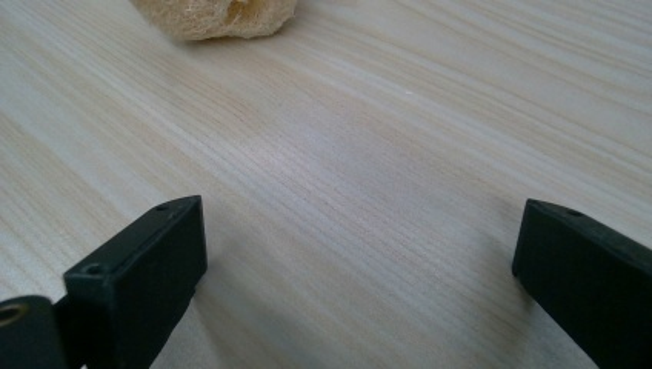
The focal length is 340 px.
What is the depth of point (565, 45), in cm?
14.1
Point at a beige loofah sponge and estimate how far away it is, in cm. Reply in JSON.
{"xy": [192, 19], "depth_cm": 12.3}
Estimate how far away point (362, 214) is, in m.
0.105
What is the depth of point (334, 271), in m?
0.097
